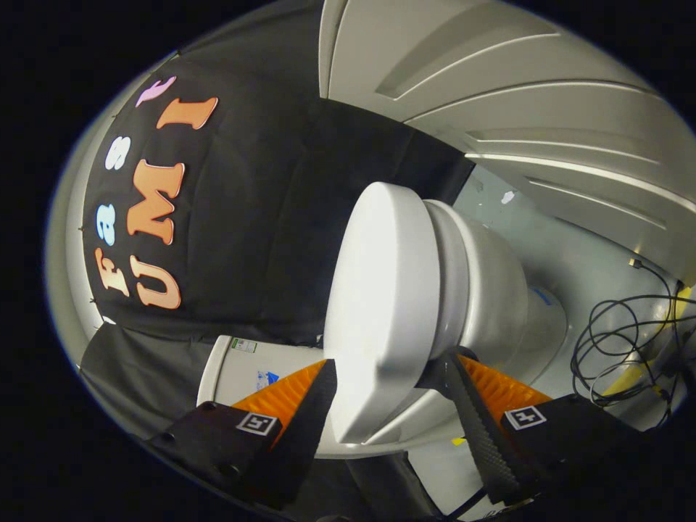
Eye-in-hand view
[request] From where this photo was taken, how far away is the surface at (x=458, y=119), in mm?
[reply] Somewhere near 210 millimeters.
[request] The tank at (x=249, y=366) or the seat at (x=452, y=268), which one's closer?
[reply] The seat is in front.
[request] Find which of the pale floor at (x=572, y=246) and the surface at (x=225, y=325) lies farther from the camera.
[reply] The farther one is the surface at (x=225, y=325).
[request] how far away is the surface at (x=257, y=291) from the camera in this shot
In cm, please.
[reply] Somewhere near 125.4 centimeters.
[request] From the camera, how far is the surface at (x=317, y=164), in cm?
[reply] That's 94.6 centimeters.
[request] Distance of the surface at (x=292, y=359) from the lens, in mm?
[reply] About 546 millimeters from the camera.
